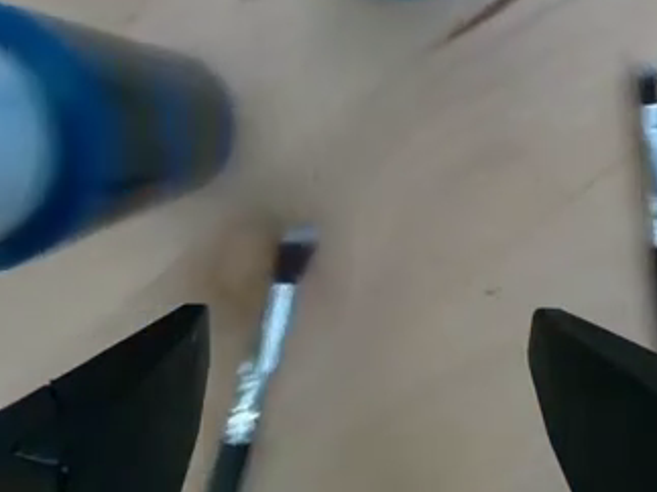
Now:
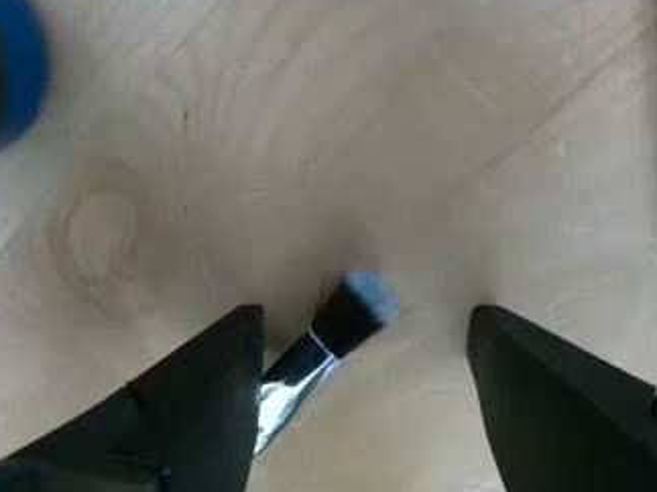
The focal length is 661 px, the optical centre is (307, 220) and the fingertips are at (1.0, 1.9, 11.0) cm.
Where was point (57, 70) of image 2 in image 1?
[236, 144]
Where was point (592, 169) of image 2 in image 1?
[592, 241]
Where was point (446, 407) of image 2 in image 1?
[485, 406]
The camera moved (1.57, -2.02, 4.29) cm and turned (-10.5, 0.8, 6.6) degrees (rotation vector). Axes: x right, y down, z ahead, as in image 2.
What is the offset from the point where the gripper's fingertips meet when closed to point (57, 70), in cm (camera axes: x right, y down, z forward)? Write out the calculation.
In image 1: (236, 144)
Lens distortion: small
Corrected for the turn = (236, 144) rotated by (10.5, -0.8, -6.6) degrees = (208, 27)
Disparity in x = 208 - 57 = 151 px
Pixels from centre = 208 - 307 = -99 px
Depth = (focal length * move right - pixels from centre * move ahead) / disparity = (661 * 1.57 - (-99) * 4.29) / 151 = (1037.77 - (-424.71)) / 151 = 1462.48 / 151 = 9.7 cm
Right of the camera = (x - centre x) * depth / focal length = (57 - 307) * 9.7 / 661 = -3.7 cm
Down from the camera = (y - centre y) * depth / focal length = (70 - 220) * 9.7 / 661 = -2.2 cm
Offset = (right, down, depth) - fingertips = (-3.7, -2.2, 9.7) - (1.0, 1.9, 11.0) = (-4.7, -4.1, -1.3) cm
Between the fingers? no
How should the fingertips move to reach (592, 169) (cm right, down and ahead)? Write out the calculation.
In image 1: (592, 241)
Lens distortion: small
Corrected for the turn = (592, 241) rotated by (10.5, -0.8, -6.6) degrees = (579, 87)
Disparity in y = 87 - 169 = -82 px
Pixels from centre = 87 - 220 = -133 px
Depth = (focal length * move down - pixels from centre * move ahead) / disparity = (661 * (-2.02) - (-133) * 4.29) / (-82) = (-1335.22 - (-570.57)) / (-82) = -764.65 / (-82) = 9.3 cm
Right of the camera = (x - centre x) * depth / focal length = (592 - 307) * 9.3 / 661 = 4.0 cm
Down from the camera = (y - centre y) * depth / focal length = (169 - 220) * 9.3 / 661 = -0.7 cm
Offset = (right, down, depth) - fingertips = (4.0, -0.7, 9.3) - (1.0, 1.9, 11.0) = (3.0, -2.6, -1.7) cm
Between the fingers? no
